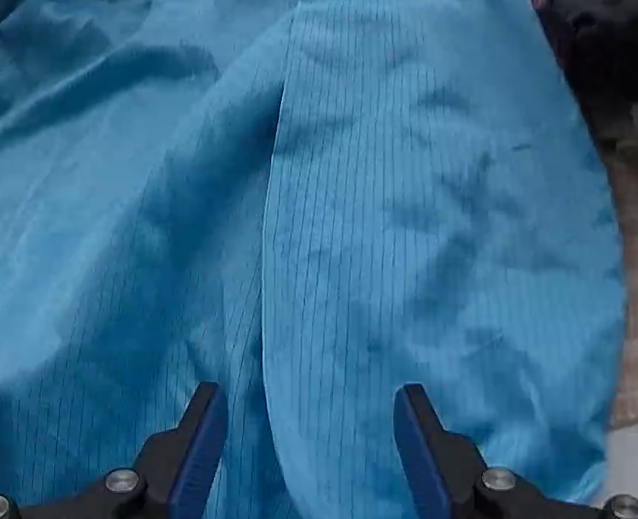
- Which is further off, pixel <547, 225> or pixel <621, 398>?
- pixel <547, 225>
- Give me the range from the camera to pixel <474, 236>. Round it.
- approximately 21 cm
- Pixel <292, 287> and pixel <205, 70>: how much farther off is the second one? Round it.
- approximately 13 cm
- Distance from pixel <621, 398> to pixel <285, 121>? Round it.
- approximately 23 cm
